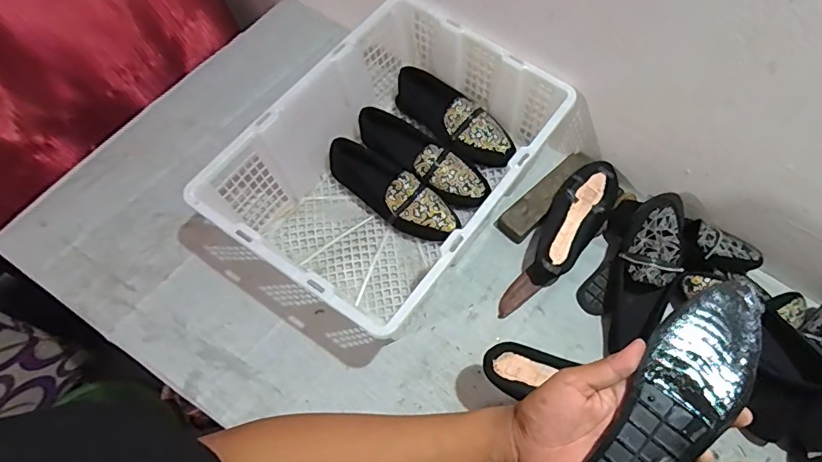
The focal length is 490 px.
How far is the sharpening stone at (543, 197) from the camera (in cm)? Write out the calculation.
Opposite edges: (504, 234), (589, 156)
Actual span across the view ~ 19.6 cm
Span in pixels = sqrt((589 - 504)**2 + (234 - 156)**2) = 115 px
Depth = focal length * actual span / span in pixels = 490 * 19.6 / 115 = 83.5 cm
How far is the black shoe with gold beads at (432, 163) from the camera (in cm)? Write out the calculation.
Opposite edges: (359, 114), (483, 201)
Actual span across the view ~ 26.2 cm
Span in pixels = sqrt((483 - 359)**2 + (201 - 114)**2) = 151 px
Depth = focal length * actual span / span in pixels = 490 * 26.2 / 151 = 85.0 cm
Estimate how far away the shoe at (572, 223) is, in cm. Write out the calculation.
Opposite edges: (609, 163), (532, 284)
Actual span across the view ~ 23.5 cm
Span in pixels = sqrt((609 - 532)**2 + (284 - 163)**2) = 143 px
Depth = focal length * actual span / span in pixels = 490 * 23.5 / 143 = 80.5 cm
